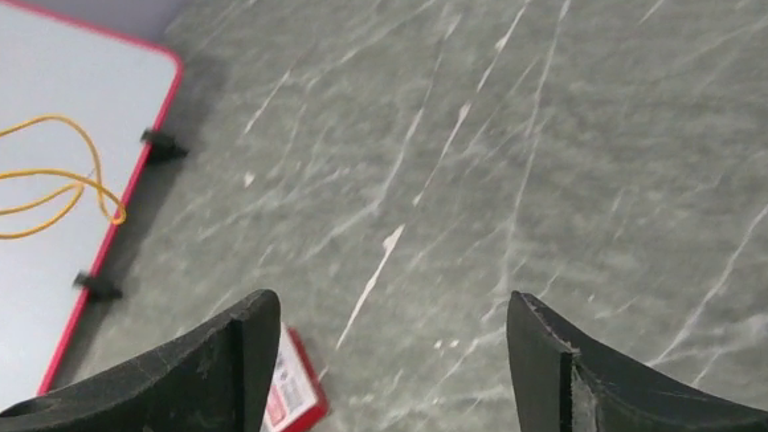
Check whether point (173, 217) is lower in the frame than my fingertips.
no
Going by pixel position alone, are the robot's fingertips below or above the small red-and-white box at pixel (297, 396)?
above
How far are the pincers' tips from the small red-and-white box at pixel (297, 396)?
24.3 cm
